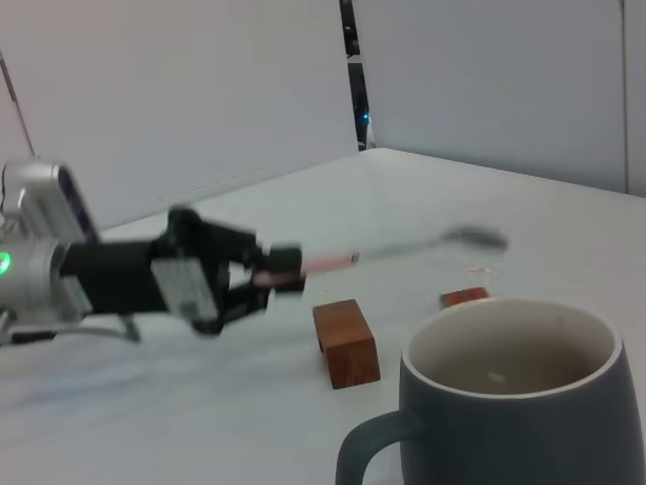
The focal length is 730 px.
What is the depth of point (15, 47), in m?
0.75
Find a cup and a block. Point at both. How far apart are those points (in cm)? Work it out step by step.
Cup: pixel (514, 427), depth: about 24.8 cm
Block: pixel (347, 342), depth: about 42.3 cm
Offset across the image: about 4.2 cm
Depth offset = 42.3 - 24.8 = 17.5 cm
Distance = sqrt(offset across the image^2 + depth offset^2) = sqrt(4.2^2 + 17.5^2) = 18.0 cm
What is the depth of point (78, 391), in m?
0.50
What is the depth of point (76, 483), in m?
0.40
